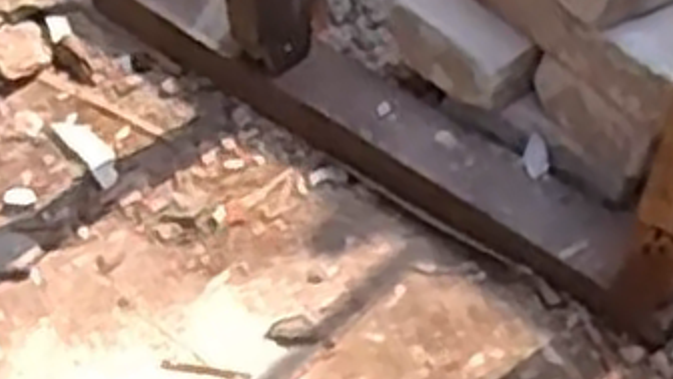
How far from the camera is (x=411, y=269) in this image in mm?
1807

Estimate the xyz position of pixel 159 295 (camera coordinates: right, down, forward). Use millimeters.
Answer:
(-236, 141, 1789)

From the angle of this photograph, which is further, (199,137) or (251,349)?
(199,137)

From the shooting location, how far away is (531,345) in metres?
1.737

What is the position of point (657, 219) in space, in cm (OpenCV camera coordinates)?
(37.2, 3.5, 159.7)

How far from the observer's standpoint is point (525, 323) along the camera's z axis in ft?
5.777

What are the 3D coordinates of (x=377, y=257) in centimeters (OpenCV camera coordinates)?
(5.5, 9.2, 182.4)

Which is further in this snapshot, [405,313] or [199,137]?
[199,137]

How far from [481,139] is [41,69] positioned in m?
0.660

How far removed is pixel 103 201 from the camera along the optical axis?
73.73 inches

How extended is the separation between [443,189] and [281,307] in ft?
0.894

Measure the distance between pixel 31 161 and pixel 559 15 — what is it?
76.4 centimetres

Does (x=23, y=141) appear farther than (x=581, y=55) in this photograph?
Yes

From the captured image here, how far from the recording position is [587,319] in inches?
69.24

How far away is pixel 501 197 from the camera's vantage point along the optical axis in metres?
1.823

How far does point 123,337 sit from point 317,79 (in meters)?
0.481

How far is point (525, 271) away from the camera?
180.1 centimetres

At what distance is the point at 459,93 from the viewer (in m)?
1.859

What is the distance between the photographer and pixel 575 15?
5.594 ft

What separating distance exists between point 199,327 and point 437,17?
545 mm

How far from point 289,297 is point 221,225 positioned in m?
0.151
